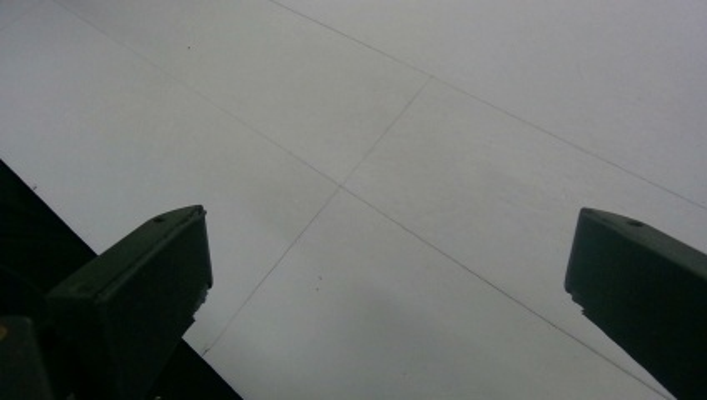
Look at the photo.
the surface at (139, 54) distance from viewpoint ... 258 mm.
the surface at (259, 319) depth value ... 178 mm.
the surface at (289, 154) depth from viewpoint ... 214 mm.
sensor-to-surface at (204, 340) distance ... 175 mm.
